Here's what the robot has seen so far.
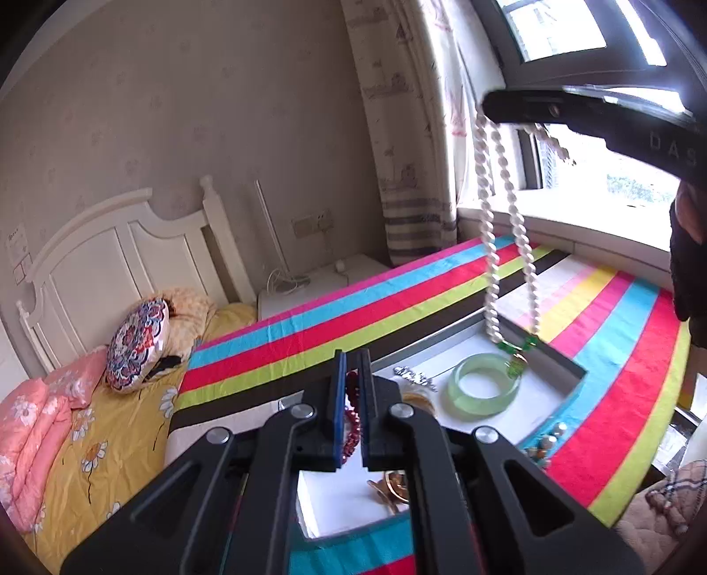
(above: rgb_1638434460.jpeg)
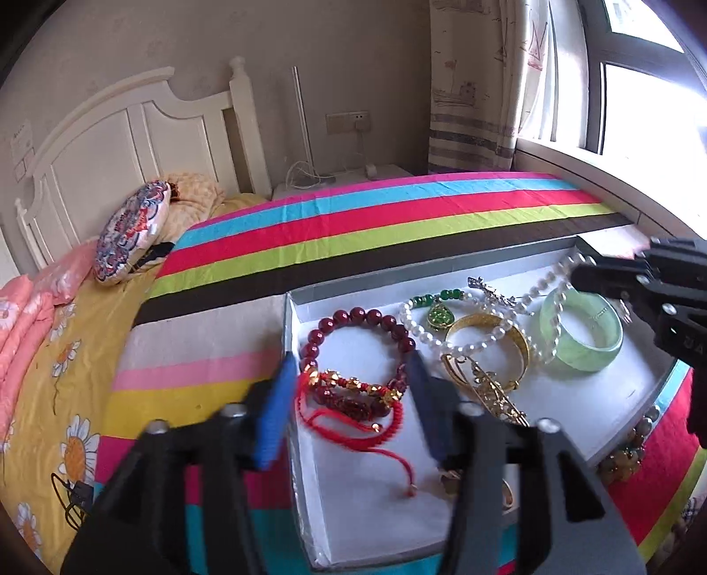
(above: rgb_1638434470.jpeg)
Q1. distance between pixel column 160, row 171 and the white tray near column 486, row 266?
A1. 117.1cm

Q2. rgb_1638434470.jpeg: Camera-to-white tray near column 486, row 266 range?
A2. 21.1cm

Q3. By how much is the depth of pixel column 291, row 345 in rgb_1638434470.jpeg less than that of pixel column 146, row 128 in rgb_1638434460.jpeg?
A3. 62.0cm

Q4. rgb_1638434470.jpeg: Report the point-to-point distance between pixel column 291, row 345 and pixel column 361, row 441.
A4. 7.6cm

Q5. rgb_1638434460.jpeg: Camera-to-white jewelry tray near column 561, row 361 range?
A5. 22.4cm

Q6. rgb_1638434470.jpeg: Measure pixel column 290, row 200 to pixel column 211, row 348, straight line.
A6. 30.3cm

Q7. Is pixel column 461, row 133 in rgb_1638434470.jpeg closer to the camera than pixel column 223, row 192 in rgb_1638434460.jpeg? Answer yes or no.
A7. yes

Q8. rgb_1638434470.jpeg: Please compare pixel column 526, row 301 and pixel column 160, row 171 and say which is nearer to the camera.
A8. pixel column 526, row 301

